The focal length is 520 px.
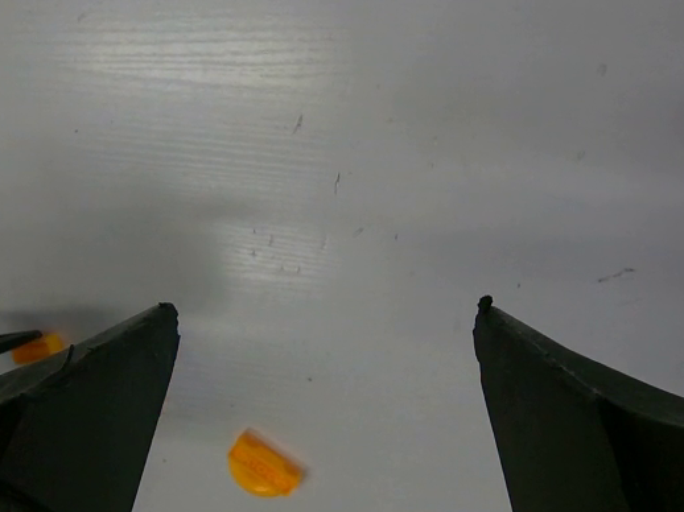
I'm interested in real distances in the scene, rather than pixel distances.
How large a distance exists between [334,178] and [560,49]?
0.409ft

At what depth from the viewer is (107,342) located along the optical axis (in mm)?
112

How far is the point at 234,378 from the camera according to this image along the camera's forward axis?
1.079 ft

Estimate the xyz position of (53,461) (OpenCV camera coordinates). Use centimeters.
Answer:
(-5.0, 3.5, 8.8)

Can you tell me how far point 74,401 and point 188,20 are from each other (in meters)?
0.231

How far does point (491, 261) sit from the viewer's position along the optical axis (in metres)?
0.273

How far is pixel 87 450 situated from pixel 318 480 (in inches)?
10.48

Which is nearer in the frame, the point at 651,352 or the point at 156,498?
the point at 651,352

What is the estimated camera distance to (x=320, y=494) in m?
0.343

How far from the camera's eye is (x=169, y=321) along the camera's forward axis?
0.147 metres

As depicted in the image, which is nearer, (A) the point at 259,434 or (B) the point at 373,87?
(B) the point at 373,87

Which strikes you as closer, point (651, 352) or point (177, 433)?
point (651, 352)

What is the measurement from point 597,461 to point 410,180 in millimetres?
205

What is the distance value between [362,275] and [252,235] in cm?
6.7

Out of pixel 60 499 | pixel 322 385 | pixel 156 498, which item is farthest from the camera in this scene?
pixel 156 498

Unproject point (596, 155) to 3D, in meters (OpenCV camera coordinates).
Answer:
(0.122, -0.049, 0.248)

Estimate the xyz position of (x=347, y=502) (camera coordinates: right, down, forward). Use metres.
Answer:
(0.004, 0.162, 0.340)

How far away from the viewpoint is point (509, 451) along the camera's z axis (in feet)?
0.390

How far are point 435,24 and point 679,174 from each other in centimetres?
13.6

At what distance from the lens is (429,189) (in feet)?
0.882

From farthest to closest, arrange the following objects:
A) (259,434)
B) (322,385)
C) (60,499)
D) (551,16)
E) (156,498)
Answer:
(156,498)
(259,434)
(322,385)
(551,16)
(60,499)

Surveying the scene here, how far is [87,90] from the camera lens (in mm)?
290

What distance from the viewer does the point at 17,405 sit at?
0.261 feet
